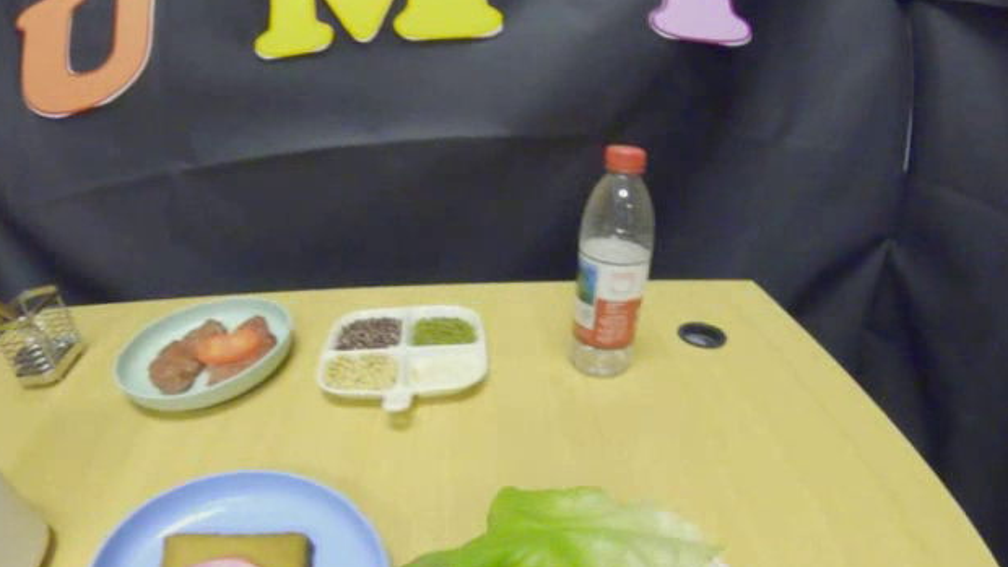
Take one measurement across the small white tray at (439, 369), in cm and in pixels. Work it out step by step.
Actual size: about 16.8 cm
Edges: (319, 359), (486, 359)
Size in pixels = 486 - 319 = 167 px
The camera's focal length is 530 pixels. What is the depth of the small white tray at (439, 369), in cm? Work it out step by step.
Distance = focal length * actual size / size in pixels = 530 * 16.8 / 167 = 53.3 cm
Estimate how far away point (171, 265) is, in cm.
73.9
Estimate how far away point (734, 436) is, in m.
0.41
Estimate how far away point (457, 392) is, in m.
0.47
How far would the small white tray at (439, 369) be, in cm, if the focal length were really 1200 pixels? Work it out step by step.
Distance = focal length * actual size / size in pixels = 1200 * 16.8 / 167 = 120.7 cm
